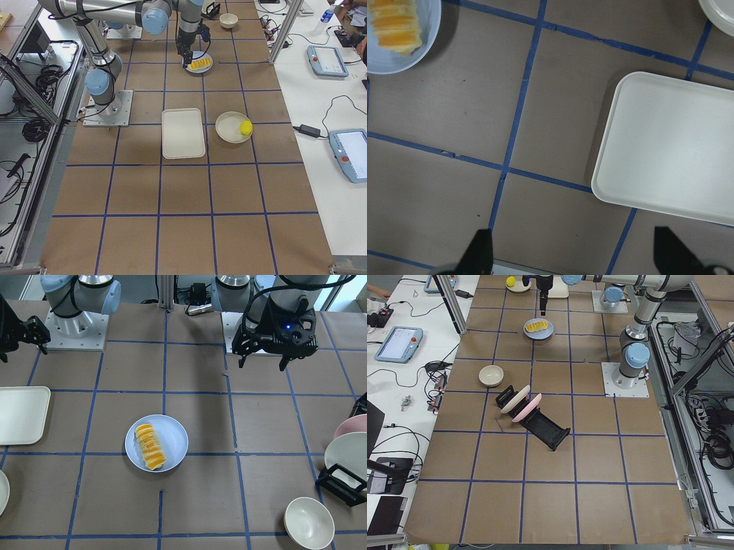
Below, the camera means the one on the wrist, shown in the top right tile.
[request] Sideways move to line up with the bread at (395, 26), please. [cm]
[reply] Left: 22.3 cm
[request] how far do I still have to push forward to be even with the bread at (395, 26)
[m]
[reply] 0.217 m
